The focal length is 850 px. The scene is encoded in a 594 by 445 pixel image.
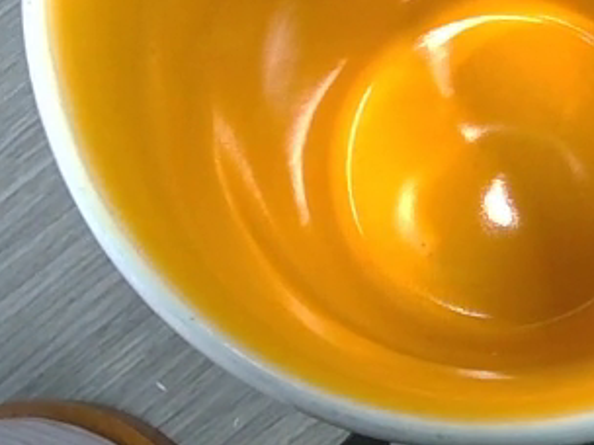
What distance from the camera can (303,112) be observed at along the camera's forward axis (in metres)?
0.133

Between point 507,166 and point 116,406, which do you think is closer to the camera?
point 507,166

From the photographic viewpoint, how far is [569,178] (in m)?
0.137

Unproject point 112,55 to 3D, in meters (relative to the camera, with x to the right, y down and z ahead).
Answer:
(-0.018, -0.017, 0.095)

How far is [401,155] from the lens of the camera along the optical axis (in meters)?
0.143

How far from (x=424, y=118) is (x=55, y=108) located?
7.2 cm

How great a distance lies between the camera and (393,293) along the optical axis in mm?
137

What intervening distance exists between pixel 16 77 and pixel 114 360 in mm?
93

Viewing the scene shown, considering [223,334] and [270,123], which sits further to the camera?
[270,123]

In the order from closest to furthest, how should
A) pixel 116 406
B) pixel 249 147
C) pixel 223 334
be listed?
pixel 223 334 < pixel 249 147 < pixel 116 406

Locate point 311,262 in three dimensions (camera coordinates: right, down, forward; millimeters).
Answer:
(3, 6, 124)

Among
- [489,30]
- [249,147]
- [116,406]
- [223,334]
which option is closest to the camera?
[223,334]

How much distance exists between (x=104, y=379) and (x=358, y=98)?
14.7 centimetres

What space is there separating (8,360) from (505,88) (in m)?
0.183

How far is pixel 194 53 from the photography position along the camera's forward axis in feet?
0.357

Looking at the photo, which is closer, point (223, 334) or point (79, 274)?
point (223, 334)

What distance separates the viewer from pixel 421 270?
141 mm

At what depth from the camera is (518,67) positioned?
0.461ft

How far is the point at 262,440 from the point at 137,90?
16.0 centimetres

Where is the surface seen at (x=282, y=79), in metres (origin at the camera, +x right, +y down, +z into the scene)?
(-0.001, -0.020, 0.127)

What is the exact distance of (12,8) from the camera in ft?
0.958

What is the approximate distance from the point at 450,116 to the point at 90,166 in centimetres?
7.4

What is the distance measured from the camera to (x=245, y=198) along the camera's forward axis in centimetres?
11.7
